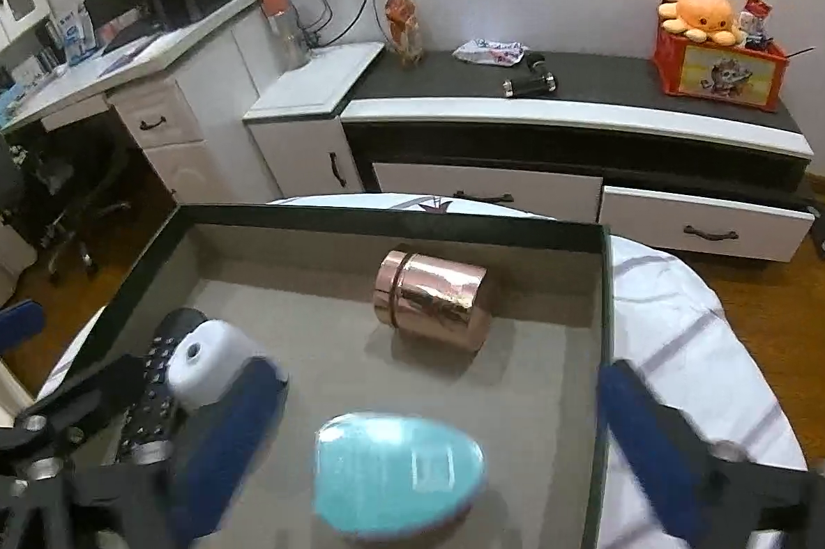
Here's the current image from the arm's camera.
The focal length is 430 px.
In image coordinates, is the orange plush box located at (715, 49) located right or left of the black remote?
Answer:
right
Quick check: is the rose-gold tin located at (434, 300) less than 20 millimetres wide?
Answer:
no
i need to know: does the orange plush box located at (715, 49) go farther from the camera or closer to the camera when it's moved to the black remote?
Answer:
closer
